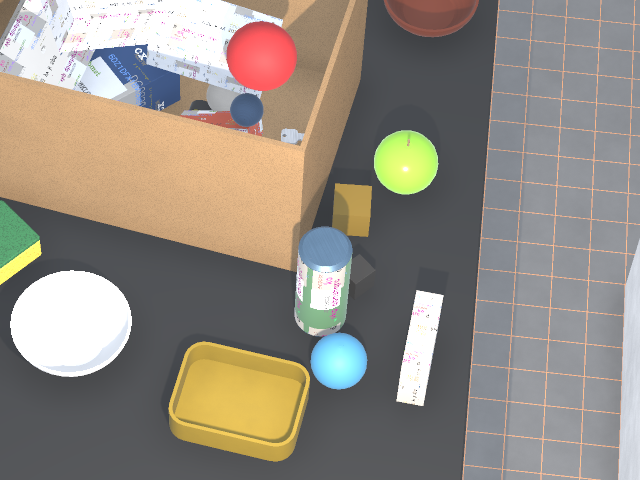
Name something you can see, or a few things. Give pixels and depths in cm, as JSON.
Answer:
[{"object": "ball", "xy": [246, 109], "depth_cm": 226.2}, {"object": "can", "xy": [322, 281], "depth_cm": 218.5}]

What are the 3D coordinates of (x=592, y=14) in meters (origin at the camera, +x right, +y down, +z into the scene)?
(0.416, -0.344, 3.406)

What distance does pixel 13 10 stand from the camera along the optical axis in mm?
2409

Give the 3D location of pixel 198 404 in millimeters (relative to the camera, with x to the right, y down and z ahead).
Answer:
(-122, 165, 2230)

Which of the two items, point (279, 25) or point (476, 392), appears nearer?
point (279, 25)

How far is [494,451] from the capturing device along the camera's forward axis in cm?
300.0

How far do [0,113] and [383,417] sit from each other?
48.8 cm

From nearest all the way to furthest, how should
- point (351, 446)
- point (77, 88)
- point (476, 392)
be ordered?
1. point (351, 446)
2. point (77, 88)
3. point (476, 392)

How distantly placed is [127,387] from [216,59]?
1.138 feet

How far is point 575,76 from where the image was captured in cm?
334.2

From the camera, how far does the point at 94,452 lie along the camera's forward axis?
2200 millimetres

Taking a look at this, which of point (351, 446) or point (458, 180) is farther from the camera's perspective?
point (458, 180)

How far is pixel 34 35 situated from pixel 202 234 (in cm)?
27.5

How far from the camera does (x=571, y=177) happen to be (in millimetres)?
3243

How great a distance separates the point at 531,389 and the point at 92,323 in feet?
3.10

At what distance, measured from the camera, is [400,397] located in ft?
7.33

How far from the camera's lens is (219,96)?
92.71 inches

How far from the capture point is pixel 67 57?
7.694ft
